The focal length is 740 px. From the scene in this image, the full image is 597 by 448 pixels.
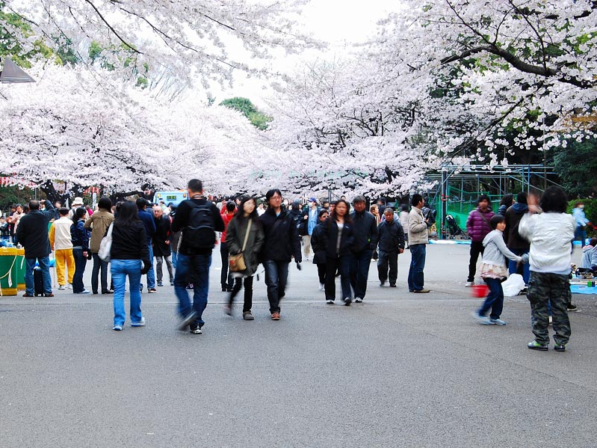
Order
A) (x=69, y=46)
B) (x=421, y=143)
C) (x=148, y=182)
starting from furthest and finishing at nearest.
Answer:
(x=148, y=182), (x=421, y=143), (x=69, y=46)

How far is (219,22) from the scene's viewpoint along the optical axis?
1056 cm

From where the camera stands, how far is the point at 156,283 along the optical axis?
16.7 m

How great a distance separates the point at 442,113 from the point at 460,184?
615 centimetres

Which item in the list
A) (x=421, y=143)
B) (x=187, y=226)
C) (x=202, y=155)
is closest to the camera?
(x=187, y=226)

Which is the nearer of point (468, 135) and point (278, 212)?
point (278, 212)

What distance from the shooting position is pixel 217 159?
4888cm

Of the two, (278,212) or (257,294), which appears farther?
(257,294)

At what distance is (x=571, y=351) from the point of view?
326 inches

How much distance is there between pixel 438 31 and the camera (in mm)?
14509

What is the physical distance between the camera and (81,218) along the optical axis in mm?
14811

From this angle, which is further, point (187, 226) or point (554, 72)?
point (554, 72)

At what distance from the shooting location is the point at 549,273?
26.8 feet

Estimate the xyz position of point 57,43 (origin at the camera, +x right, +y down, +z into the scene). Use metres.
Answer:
(-3.71, -2.78, 11.44)

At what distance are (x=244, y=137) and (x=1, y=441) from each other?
142ft

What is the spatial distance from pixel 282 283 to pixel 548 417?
18.6ft

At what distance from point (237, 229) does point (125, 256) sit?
158 centimetres

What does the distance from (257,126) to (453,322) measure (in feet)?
226

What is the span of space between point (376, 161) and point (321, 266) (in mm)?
19524

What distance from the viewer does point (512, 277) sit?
12.1m

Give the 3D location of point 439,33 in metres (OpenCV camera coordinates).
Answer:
(2.78, -3.75, 14.52)

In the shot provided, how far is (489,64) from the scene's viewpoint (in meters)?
21.0

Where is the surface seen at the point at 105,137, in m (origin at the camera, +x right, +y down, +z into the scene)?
(-10.55, -4.70, 40.69)
